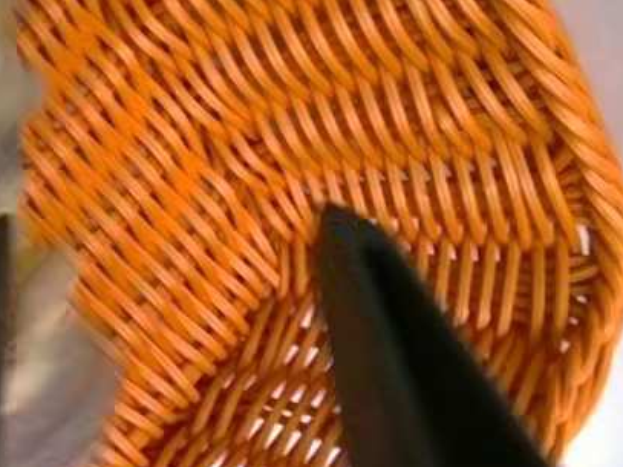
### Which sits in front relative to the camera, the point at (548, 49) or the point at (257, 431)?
the point at (548, 49)

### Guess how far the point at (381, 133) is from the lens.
0.249m

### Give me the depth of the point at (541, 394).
0.246m

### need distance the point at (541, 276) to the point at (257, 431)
0.078m

